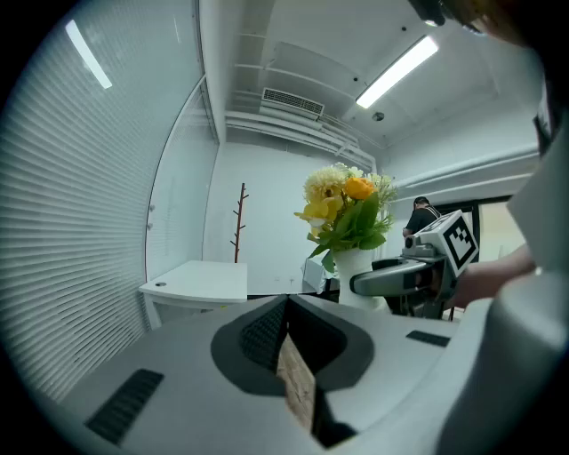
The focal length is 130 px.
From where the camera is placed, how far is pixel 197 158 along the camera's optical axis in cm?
124.9

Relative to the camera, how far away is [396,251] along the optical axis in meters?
2.08

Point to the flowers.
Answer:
[348,209]

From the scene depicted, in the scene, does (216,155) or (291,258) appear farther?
(291,258)

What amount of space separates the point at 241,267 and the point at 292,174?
191.3cm

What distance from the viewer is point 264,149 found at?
2347mm

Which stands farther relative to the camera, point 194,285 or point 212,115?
point 212,115

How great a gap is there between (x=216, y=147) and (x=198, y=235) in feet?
4.56

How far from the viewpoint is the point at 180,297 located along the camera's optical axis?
0.55 metres

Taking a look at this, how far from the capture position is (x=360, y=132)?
213.5 centimetres

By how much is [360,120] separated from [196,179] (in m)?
3.11

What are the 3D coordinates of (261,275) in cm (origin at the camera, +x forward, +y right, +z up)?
(217.2, -38.7, -84.5)

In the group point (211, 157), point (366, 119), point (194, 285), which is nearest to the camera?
point (194, 285)

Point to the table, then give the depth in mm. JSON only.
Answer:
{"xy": [200, 279], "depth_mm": 807}

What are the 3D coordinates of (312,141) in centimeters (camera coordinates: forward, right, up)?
(221.1, 51.2, 156.0)

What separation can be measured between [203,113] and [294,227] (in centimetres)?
212.1

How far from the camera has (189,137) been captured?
960mm

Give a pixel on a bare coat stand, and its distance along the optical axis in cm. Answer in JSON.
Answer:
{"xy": [238, 224], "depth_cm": 169.5}

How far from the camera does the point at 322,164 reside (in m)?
2.66

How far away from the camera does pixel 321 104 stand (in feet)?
5.22
